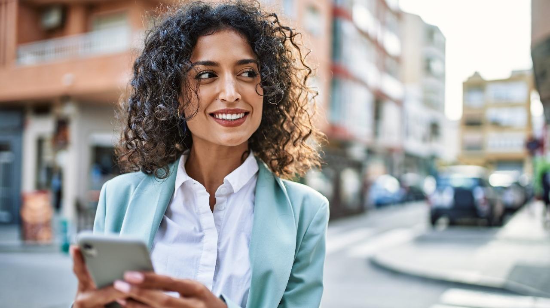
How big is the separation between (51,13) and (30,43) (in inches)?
53.9

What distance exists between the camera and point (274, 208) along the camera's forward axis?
6.03 feet

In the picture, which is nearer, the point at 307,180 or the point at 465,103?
the point at 307,180

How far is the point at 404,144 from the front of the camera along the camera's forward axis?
41.2 m

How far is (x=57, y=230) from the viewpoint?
1437 centimetres

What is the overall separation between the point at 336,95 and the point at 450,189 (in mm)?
9592

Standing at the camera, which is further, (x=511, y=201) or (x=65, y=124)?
(x=511, y=201)

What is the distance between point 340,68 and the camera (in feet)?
79.5

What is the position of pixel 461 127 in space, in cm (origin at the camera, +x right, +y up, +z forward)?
(2362, 337, 6494)

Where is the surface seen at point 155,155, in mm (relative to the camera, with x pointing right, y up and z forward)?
(-475, -7, 2043)

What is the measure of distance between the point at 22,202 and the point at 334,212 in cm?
1050

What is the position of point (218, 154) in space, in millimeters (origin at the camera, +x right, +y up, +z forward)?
(-215, 0, 1957)

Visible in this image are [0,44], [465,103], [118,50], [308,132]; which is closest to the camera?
[308,132]

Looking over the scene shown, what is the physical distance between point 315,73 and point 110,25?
1555cm

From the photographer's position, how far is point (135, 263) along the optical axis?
4.08 ft

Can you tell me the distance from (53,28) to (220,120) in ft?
61.4

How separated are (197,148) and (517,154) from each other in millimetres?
66867

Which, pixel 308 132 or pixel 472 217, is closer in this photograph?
pixel 308 132

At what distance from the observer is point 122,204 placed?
190 cm

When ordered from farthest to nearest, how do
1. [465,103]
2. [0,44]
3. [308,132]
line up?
[465,103] > [0,44] > [308,132]

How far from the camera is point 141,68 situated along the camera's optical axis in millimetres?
2111

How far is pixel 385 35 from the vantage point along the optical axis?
111 feet

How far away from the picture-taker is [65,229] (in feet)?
33.3
